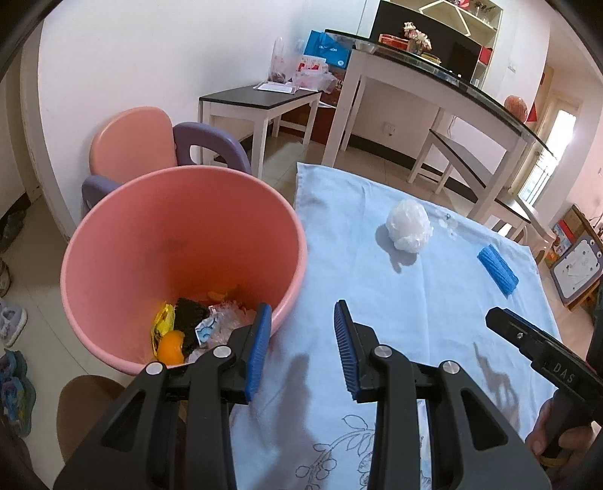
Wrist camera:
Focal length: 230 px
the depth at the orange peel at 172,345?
It's 25.9 centimetres away.
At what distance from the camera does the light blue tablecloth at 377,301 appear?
The camera is 20.7 centimetres from the light blue tablecloth at 377,301.
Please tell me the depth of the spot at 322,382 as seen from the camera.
Close to 14.2 centimetres.
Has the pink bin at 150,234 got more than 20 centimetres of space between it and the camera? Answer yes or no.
yes
